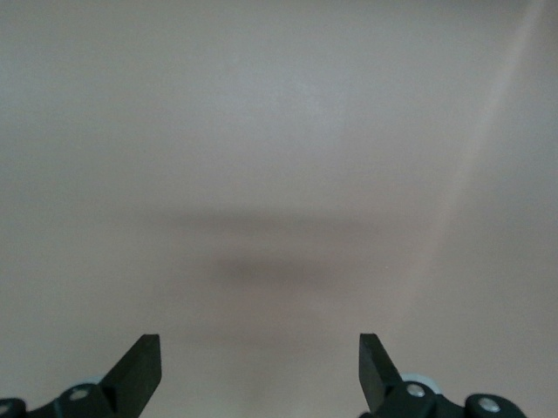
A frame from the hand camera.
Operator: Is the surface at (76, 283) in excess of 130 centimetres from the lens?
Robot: no
